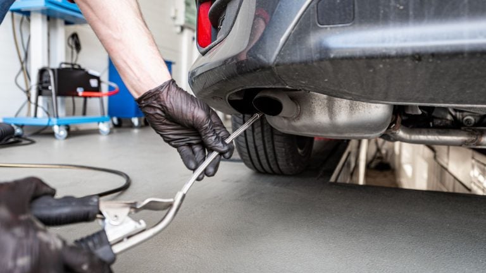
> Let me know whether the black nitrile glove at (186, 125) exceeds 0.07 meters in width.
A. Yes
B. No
A
